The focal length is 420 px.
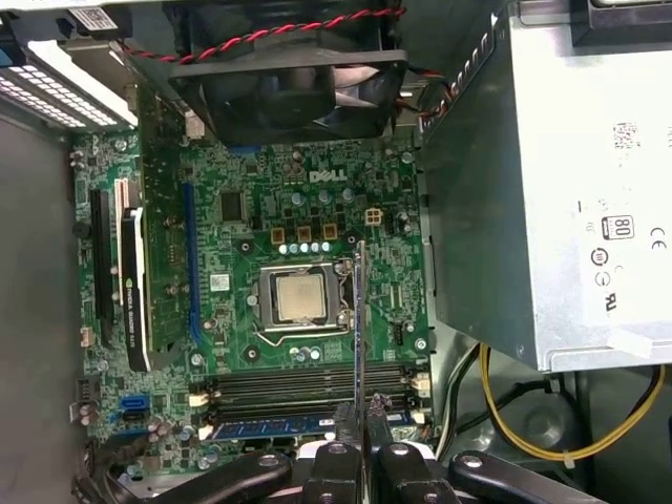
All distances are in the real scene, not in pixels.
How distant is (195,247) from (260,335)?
0.254 feet

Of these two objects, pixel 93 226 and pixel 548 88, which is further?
pixel 93 226

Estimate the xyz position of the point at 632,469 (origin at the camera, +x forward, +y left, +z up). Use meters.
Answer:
(0.244, -0.177, -0.126)

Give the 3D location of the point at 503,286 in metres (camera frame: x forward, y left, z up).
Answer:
(0.180, -0.073, -0.012)

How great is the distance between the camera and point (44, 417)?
25.5 cm

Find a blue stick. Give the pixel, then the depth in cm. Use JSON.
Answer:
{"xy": [274, 426], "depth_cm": 27.5}

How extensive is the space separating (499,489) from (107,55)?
231mm

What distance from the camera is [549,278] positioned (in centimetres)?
15.4

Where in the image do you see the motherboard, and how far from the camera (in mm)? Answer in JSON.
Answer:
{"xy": [243, 210], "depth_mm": 296}

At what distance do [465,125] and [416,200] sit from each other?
0.088 m

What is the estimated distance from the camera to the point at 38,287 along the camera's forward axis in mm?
260

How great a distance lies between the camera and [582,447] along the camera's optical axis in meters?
0.297

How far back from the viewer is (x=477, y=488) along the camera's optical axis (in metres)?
0.093

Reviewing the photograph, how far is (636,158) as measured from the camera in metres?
0.155

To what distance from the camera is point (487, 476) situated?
9.3 centimetres

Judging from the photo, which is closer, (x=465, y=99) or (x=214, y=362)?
(x=465, y=99)

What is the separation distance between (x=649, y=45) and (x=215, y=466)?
13.03 inches

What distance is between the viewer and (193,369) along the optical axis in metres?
0.292

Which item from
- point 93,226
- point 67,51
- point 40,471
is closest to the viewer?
point 67,51
